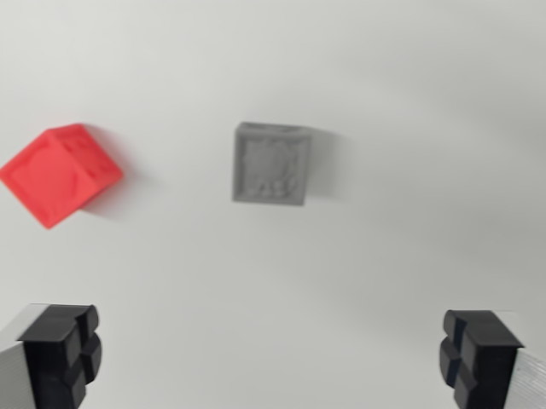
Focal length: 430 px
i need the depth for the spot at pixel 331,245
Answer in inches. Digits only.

15.1

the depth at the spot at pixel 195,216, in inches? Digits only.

14.8

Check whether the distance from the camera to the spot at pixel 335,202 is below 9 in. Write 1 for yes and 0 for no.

0

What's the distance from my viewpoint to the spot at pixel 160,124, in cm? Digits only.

35.3

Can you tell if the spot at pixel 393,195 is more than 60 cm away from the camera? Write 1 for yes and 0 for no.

0

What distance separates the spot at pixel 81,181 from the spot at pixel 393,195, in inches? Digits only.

9.8

